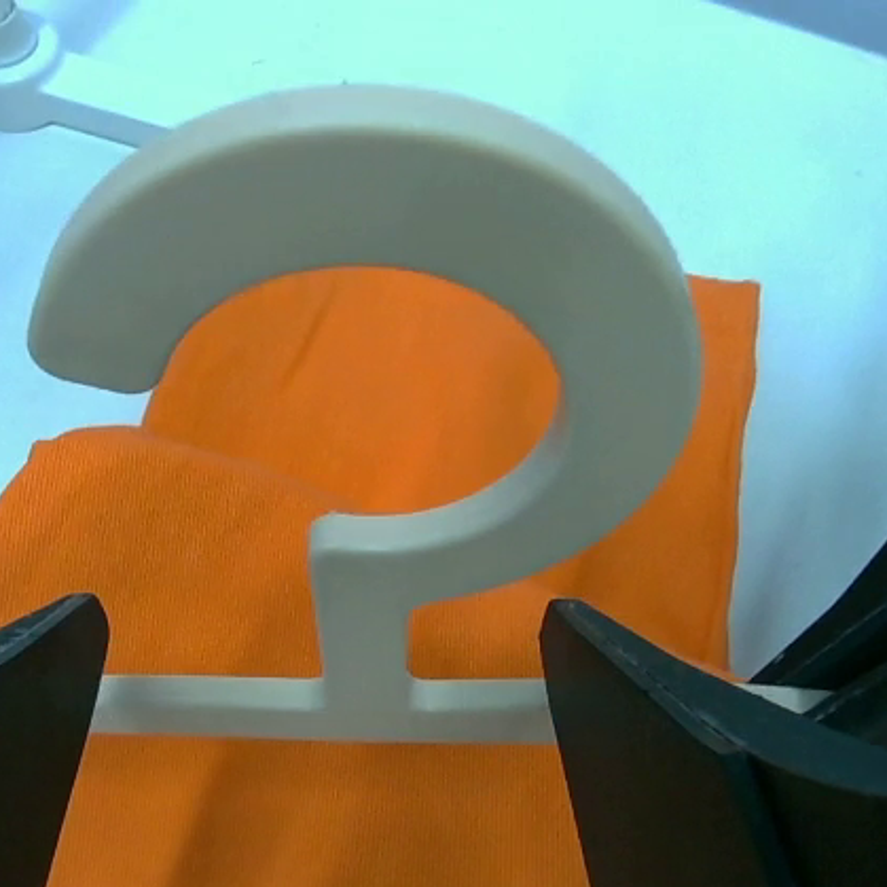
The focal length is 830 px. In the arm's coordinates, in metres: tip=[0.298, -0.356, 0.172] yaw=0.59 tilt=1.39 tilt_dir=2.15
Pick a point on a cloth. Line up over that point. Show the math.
Cloth: pixel (238, 877)
Where the gripper would land: (323, 615)
Error right in the image ≈ -0.021 m
Error up in the image ≈ -0.034 m
Image right, in the arm's axes = (cos(yaw), sin(yaw)) = (cos(0.59), sin(0.59)) = (0.831, 0.556)
Image up, in the arm's axes = (-sin(yaw), cos(yaw)) = (-0.556, 0.831)
Move = error right × image right + error up × image up = -0.021 × (0.831, 0.556) + (-0.034) × (-0.556, 0.831) = (0.001, -0.040) m
Goal = tip + move = (0.298, -0.356) + (0.001, -0.040) = (0.299, -0.396) m
Distance to move = √(0.001² + (-0.040)²) = 0.040 m
Already lined up (within 0.02 m)? 0.040 ≥ 0.02, so no
